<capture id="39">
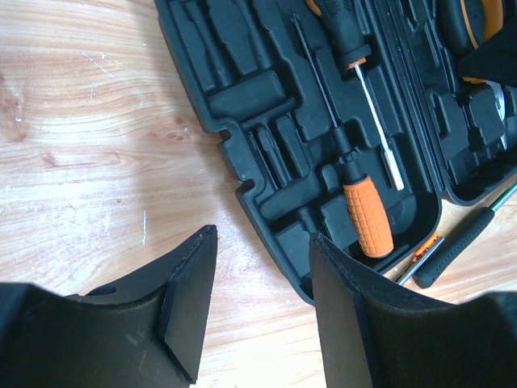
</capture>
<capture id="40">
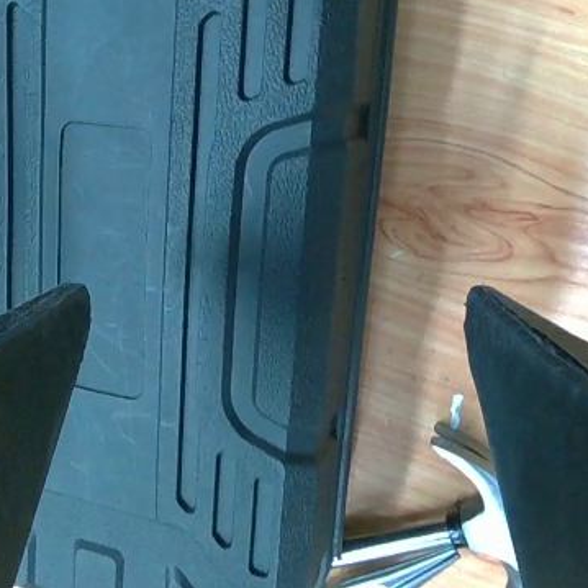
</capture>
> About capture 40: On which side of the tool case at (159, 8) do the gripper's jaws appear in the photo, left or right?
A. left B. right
B
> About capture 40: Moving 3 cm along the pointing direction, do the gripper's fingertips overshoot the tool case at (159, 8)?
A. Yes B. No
B
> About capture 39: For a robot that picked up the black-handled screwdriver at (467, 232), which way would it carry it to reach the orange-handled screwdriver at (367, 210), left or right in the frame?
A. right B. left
B
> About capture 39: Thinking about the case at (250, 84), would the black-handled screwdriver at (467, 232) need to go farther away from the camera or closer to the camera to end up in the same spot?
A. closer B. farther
A
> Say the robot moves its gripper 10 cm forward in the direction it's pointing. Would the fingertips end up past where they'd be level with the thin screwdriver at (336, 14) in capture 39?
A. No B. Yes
A
